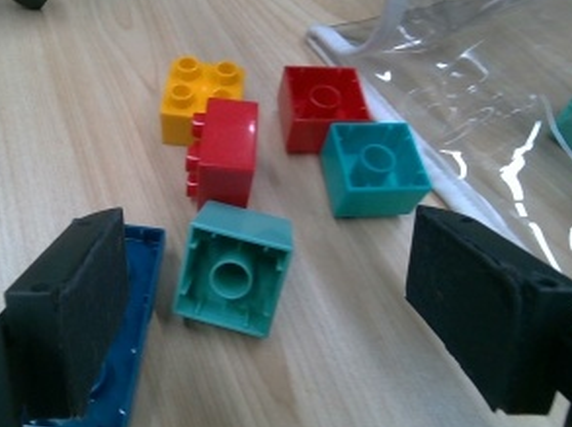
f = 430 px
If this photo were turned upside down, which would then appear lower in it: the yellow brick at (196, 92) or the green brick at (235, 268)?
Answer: the yellow brick
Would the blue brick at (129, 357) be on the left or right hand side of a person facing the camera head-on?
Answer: right
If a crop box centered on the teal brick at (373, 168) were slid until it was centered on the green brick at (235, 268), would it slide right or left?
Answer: left
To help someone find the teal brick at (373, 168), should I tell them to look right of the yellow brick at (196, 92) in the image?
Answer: yes
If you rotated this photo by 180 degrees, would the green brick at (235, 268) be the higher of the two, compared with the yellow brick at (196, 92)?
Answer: yes
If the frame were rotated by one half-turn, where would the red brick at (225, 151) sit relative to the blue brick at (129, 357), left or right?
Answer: left
